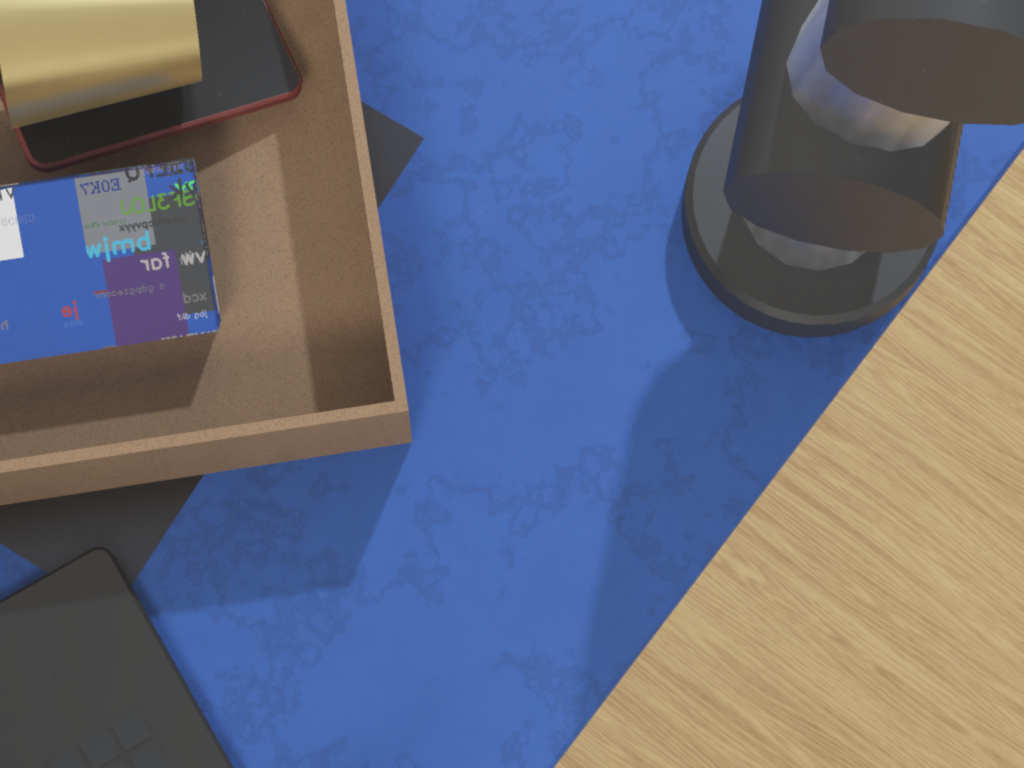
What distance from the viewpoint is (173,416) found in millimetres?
1398

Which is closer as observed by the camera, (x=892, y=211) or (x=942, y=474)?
(x=892, y=211)

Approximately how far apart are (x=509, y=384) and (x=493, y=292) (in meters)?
0.053

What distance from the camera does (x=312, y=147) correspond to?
1436 millimetres

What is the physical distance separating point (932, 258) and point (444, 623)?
33.7 centimetres

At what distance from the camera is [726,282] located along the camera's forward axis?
4.559 ft

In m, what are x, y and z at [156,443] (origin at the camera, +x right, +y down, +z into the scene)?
(-0.182, 0.030, 1.321)

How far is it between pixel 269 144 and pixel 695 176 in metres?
0.238

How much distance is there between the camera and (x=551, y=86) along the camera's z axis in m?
1.450

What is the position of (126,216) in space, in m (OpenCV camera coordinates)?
(-0.203, -0.088, 1.362)

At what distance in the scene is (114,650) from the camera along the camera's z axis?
4.458ft

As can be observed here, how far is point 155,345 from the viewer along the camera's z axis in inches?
55.42

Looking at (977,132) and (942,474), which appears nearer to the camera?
(977,132)

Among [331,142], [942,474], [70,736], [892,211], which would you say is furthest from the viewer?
[942,474]

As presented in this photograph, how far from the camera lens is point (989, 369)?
7.047 ft

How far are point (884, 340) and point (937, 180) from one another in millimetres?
948

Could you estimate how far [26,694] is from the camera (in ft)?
4.438

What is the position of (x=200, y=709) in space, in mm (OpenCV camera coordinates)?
(-163, 171, 1354)

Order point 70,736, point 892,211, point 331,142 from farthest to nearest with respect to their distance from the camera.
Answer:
1. point 331,142
2. point 70,736
3. point 892,211

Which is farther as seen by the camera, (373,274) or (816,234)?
(373,274)

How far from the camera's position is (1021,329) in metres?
2.156

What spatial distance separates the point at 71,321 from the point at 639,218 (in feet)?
1.037

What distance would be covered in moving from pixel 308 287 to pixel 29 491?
0.615 ft
